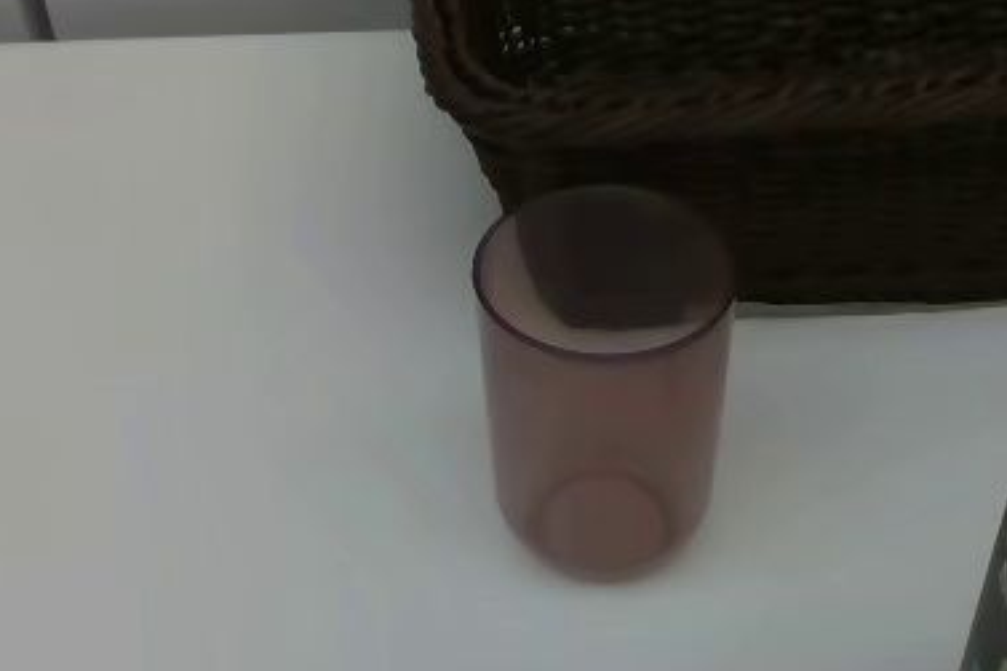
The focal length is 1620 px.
Which side of the image is free of the dark basket seen at (x=914, y=102), left or right?
Answer:
left
Is the dark basket seen at (x=914, y=102)'s pixel x-coordinate greater than half the image width?
Answer:
yes
